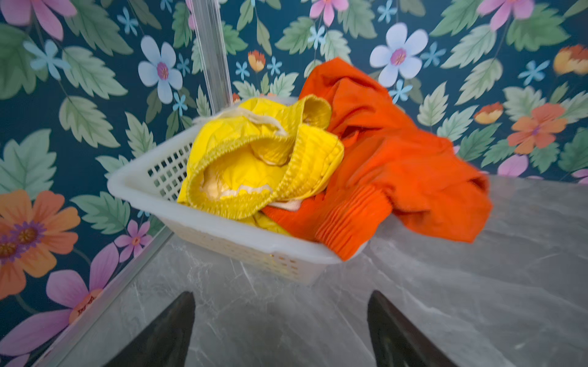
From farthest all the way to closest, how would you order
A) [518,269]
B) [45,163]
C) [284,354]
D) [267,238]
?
[518,269] > [45,163] > [284,354] > [267,238]

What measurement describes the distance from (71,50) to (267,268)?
31.4 centimetres

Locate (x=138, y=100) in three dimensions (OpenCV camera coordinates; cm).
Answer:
(-21.1, -11.8, 30.2)

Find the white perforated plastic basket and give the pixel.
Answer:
(254, 251)

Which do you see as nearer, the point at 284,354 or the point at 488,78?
the point at 284,354

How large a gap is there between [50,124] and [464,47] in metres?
0.57

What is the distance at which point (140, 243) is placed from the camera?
328mm

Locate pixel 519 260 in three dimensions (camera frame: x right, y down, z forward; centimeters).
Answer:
(28.9, 8.5, 24.9)

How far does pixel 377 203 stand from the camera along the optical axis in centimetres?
13.5

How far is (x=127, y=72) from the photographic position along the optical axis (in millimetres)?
281

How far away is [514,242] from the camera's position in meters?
0.27

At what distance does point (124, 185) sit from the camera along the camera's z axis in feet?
0.70

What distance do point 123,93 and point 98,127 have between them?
0.06 meters

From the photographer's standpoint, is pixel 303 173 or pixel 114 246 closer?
pixel 303 173

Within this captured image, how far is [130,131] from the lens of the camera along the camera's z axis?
0.30m

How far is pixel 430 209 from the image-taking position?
0.14 meters

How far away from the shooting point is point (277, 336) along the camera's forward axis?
194 mm

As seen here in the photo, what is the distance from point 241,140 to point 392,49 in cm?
32.2
